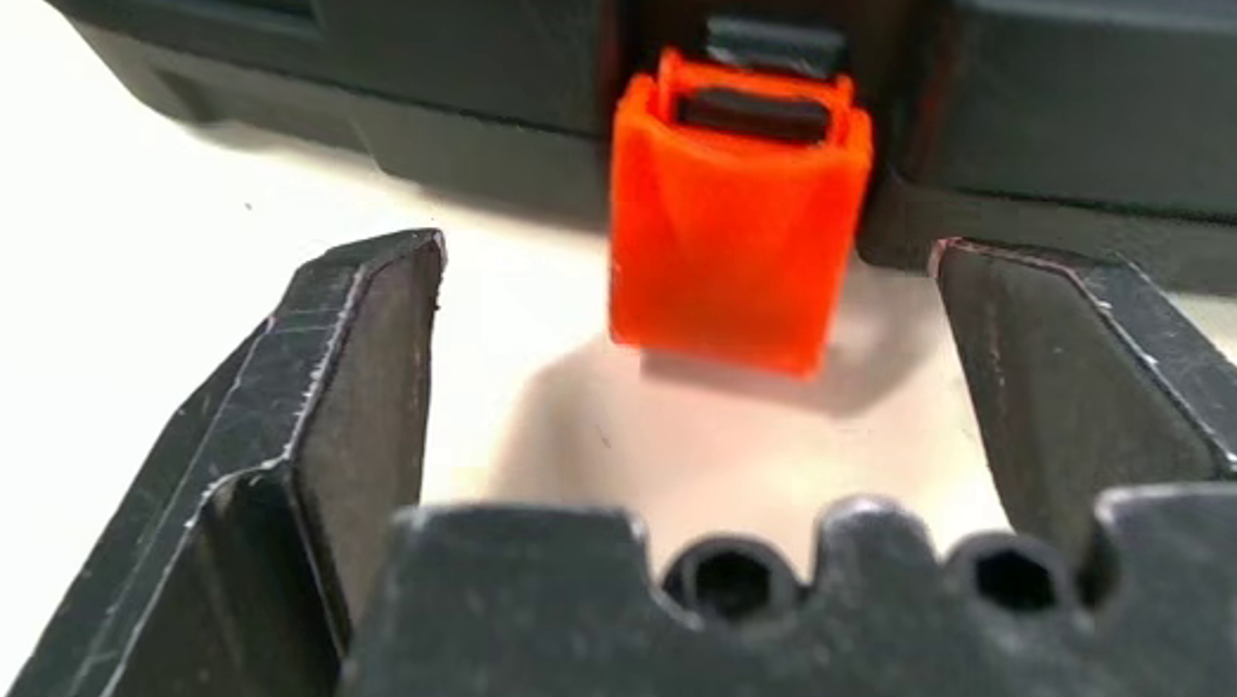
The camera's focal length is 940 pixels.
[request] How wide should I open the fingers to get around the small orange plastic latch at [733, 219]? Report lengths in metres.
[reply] 0.027
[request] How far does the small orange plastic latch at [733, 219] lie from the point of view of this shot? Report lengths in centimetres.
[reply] 10.0
